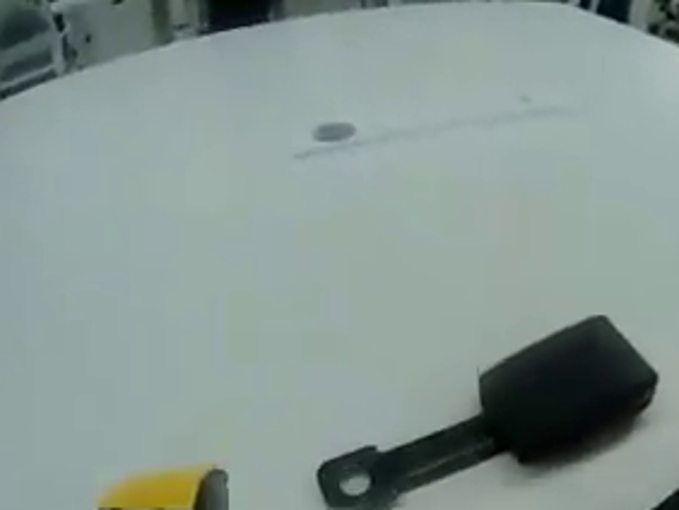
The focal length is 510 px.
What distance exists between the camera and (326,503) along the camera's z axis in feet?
0.665

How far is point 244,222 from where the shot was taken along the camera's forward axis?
0.376m

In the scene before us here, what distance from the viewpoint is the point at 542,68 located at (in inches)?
24.07

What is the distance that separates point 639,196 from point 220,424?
1.133 ft

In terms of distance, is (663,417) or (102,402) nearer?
(663,417)

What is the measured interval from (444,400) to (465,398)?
0.42 inches

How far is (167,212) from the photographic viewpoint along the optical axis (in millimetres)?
400

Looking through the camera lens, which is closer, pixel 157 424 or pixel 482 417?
pixel 482 417

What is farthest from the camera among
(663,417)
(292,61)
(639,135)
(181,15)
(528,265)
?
(181,15)

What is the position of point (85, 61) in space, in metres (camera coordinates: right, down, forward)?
(-1.457, -0.985, 2.405)

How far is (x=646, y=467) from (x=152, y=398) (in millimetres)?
248

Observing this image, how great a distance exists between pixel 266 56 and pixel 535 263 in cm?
56.6

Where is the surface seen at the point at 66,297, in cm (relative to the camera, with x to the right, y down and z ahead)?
(-20.1, 3.0, 33.1)

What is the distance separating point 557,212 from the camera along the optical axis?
347 millimetres

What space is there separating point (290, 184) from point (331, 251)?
0.099 metres

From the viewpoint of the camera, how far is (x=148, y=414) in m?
0.250

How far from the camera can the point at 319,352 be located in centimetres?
27.1

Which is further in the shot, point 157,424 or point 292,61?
point 292,61

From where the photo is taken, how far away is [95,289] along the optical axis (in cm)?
33.4

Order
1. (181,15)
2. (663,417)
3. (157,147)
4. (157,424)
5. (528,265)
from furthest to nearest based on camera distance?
1. (181,15)
2. (157,147)
3. (528,265)
4. (157,424)
5. (663,417)

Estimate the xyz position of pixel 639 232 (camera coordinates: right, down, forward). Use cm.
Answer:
(21.2, -1.6, 31.8)

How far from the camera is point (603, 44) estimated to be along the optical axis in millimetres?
723

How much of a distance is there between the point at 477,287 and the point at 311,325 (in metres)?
0.100
